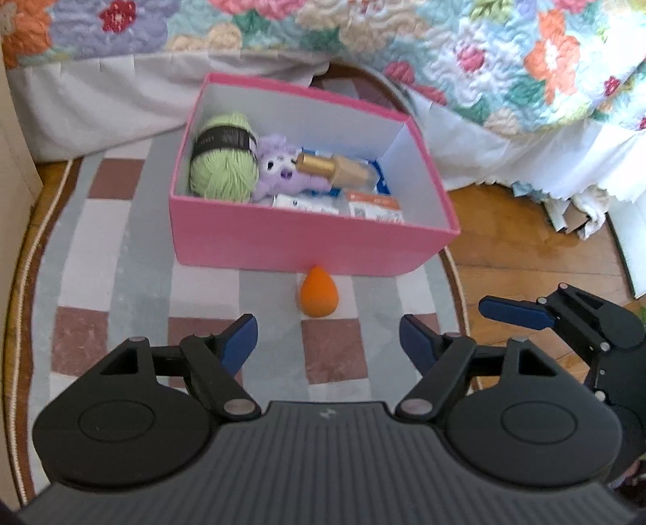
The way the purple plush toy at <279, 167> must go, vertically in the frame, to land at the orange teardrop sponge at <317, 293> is down.
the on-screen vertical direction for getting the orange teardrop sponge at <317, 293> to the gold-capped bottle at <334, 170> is up
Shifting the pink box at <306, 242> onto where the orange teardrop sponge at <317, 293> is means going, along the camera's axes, 9 mm right, 50 mm down and 18 mm forward.
